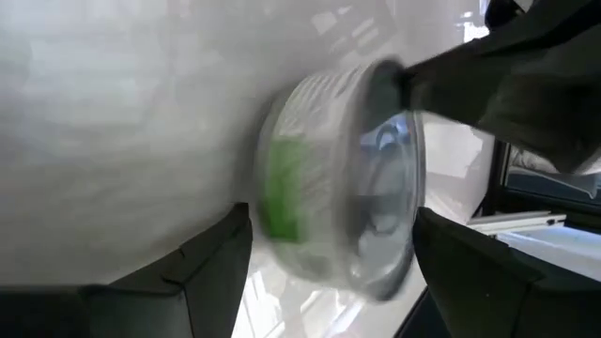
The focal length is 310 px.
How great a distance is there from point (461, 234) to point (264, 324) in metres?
0.090

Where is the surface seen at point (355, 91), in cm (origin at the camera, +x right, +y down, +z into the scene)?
(1.6, -2.5, 9.5)

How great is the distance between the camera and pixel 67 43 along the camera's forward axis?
6.2 cm

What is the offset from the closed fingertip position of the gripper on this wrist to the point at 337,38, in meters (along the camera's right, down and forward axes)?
(0.004, -0.074, 0.016)

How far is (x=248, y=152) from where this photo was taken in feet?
0.338

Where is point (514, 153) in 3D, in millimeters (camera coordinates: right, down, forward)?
(330, -29, 470)

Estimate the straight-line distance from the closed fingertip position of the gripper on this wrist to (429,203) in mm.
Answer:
184

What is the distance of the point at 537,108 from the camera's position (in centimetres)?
12.0

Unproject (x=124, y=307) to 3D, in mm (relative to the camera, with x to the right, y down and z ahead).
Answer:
(-25, 19, 42)

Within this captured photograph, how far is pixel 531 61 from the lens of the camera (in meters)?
0.113

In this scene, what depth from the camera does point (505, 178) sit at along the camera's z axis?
47.6 centimetres

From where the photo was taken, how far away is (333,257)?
0.096 metres

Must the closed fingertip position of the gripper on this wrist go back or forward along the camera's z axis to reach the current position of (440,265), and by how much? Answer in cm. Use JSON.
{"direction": "back", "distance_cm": 2.3}

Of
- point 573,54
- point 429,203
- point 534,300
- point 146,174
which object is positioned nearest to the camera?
point 534,300

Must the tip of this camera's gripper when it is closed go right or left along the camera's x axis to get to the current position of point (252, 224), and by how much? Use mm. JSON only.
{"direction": "left", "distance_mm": 29}

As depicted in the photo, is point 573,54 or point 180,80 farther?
point 573,54

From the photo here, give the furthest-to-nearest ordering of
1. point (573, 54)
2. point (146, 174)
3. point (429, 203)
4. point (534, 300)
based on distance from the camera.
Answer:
1. point (429, 203)
2. point (573, 54)
3. point (146, 174)
4. point (534, 300)

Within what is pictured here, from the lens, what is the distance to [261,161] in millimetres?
101

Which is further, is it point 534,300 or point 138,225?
point 138,225

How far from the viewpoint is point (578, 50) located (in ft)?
0.349

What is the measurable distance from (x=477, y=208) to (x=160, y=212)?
0.454 m

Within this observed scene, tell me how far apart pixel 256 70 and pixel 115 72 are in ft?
0.137

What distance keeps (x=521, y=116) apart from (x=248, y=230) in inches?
4.68

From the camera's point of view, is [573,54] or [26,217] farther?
[573,54]

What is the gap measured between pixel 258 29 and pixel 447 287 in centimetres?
9.5

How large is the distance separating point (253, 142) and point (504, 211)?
0.504 metres

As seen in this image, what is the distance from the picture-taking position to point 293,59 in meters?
0.110
